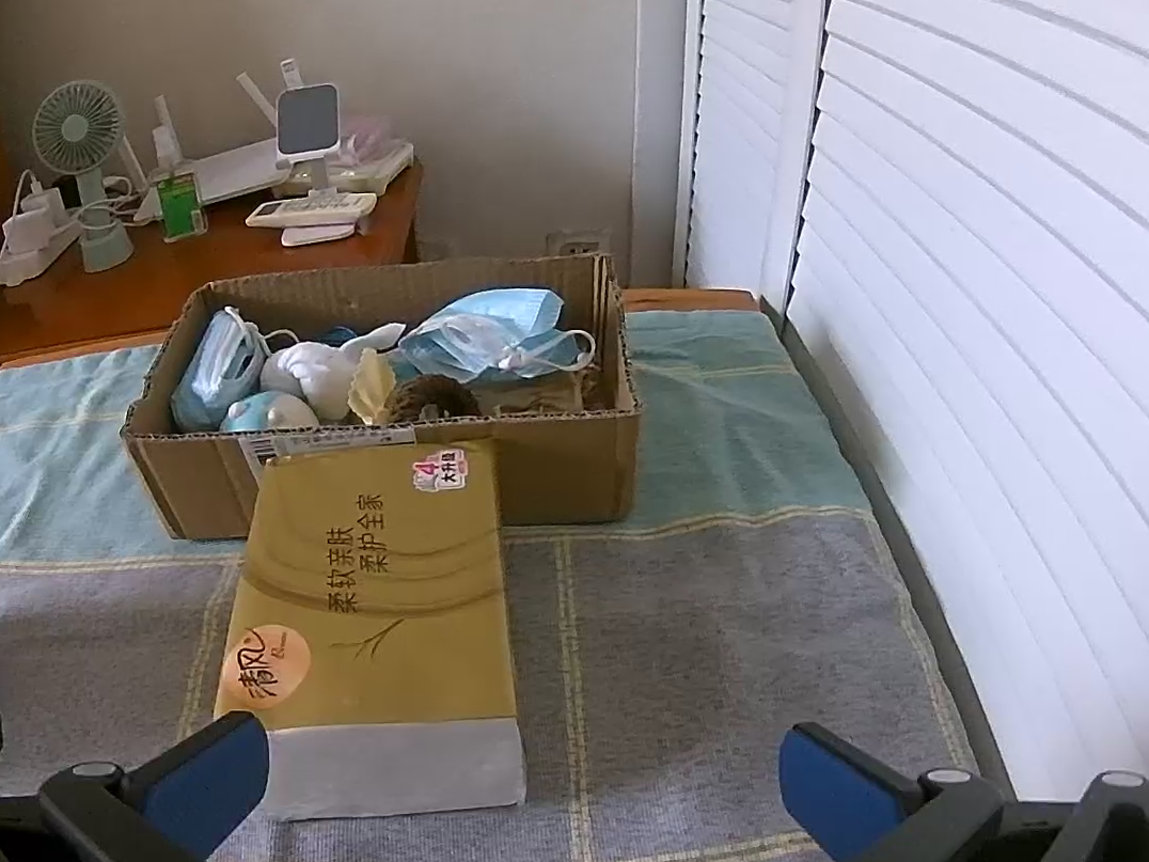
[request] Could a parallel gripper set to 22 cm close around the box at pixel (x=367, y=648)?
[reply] Yes.
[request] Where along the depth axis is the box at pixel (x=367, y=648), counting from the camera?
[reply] Around 243 mm.
